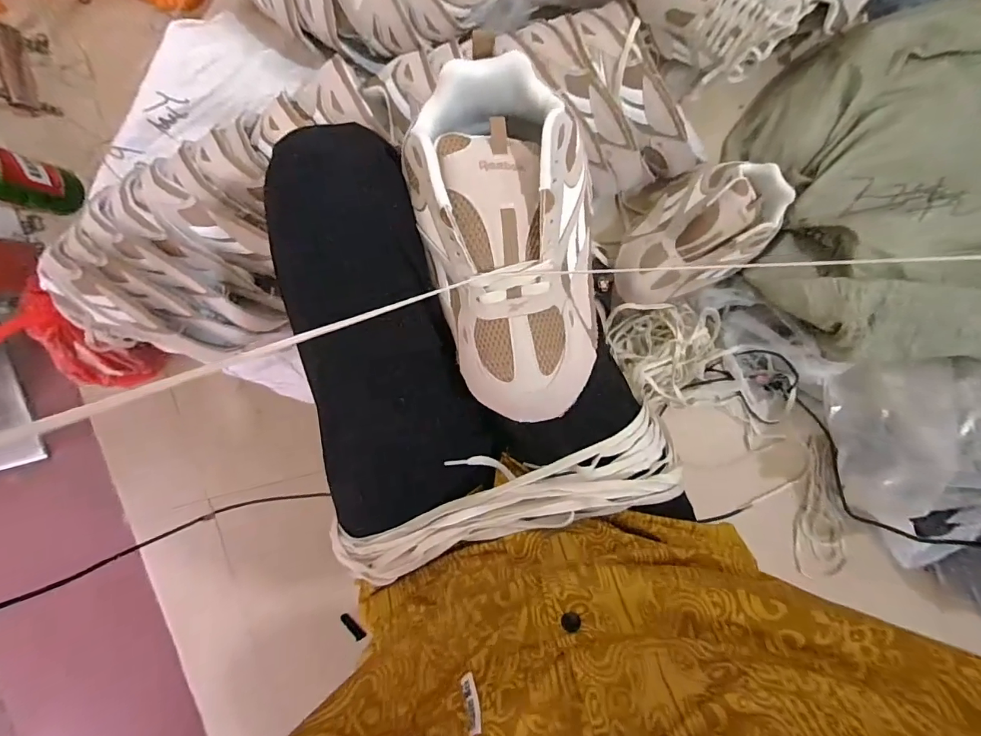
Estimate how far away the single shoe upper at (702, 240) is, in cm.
60.9
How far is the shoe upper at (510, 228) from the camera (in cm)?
31.7
